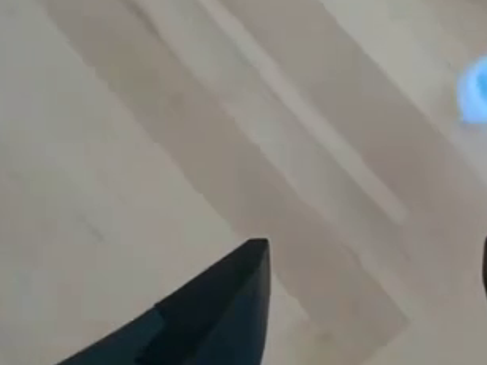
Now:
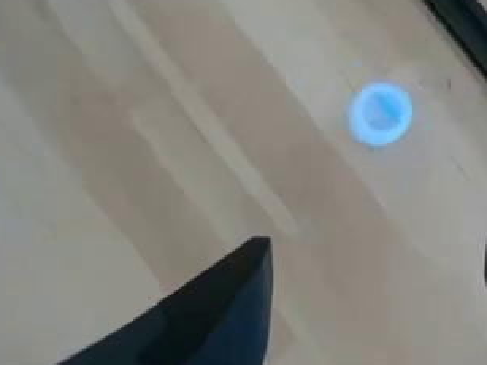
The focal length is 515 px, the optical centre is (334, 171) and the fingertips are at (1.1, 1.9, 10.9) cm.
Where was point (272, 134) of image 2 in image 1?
[373, 120]
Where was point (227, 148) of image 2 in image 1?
[329, 137]
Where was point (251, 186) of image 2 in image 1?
[353, 171]
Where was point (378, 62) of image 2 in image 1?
[477, 41]
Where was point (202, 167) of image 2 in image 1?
[305, 156]
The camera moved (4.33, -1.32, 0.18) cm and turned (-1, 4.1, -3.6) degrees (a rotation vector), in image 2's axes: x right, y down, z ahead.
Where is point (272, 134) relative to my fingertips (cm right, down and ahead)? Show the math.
In image 1: (373, 120)
Lens distortion: small
With the camera's turn undone = (373, 120) rotated by (1, -4.1, 3.6) degrees = (340, 112)
Disparity in x = 340 - 272 = 68 px
Pixels from centre = 340 - 334 = 6 px
Depth = (focal length * move right - pixels from centre * move ahead) / disparity = (515 * 4.33 - 6 * 0.18) / 68 = (2229.95 - 1.08) / 68 = 2228.87 / 68 = 32.8 cm
Right of the camera = (x - centre x) * depth / focal length = (272 - 334) * 32.8 / 515 = -3.9 cm
Down from the camera = (y - centre y) * depth / focal length = (134 - 171) * 32.8 / 515 = -2.4 cm
Offset = (right, down, depth) - fingertips = (-3.9, -2.4, 32.8) - (1.1, 1.9, 10.9) = (-5.0, -4.3, 21.9) cm
If I closed now, would that point be between the fingertips? no
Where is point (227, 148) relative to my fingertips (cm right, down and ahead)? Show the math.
In image 1: (329, 137)
Lens distortion: small
With the camera's turn undone = (329, 137) rotated by (1, -4.1, 3.6) degrees = (294, 126)
Disparity in x = 294 - 227 = 67 px
Pixels from centre = 294 - 334 = -40 px
Depth = (focal length * move right - pixels from centre * move ahead) / disparity = (515 * 4.33 - (-40) * 0.18) / 67 = (2229.95 - (-7.2)) / 67 = 2237.15 / 67 = 33.4 cm
Right of the camera = (x - centre x) * depth / focal length = (227 - 334) * 33.4 / 515 = -6.9 cm
Down from the camera = (y - centre y) * depth / focal length = (148 - 171) * 33.4 / 515 = -1.5 cm
Offset = (right, down, depth) - fingertips = (-6.9, -1.5, 33.4) - (1.1, 1.9, 10.9) = (-8.0, -3.4, 22.5) cm
If I closed now, would that point be between the fingertips? no
